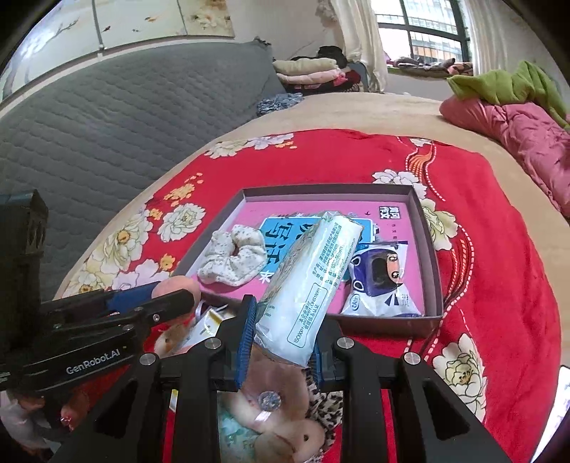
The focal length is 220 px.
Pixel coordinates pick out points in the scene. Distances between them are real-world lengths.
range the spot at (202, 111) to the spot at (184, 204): 0.643 meters.
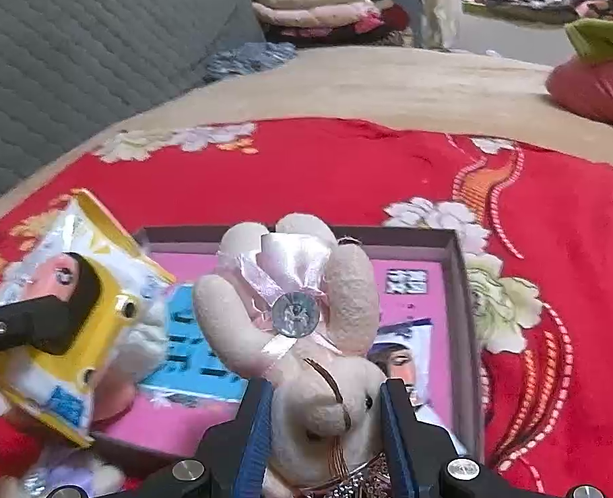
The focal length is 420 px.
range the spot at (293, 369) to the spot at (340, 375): 0.014 meters.
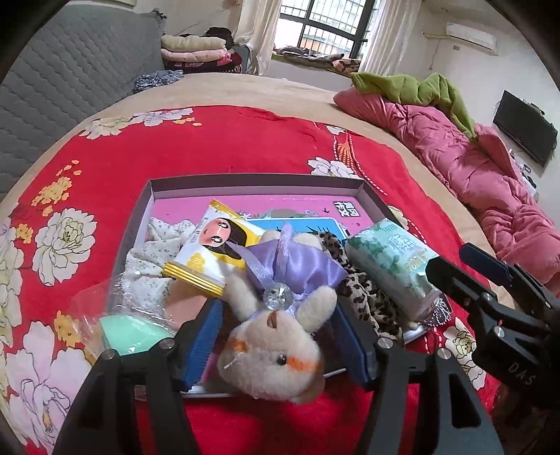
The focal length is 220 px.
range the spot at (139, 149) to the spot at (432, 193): 0.666 meters.
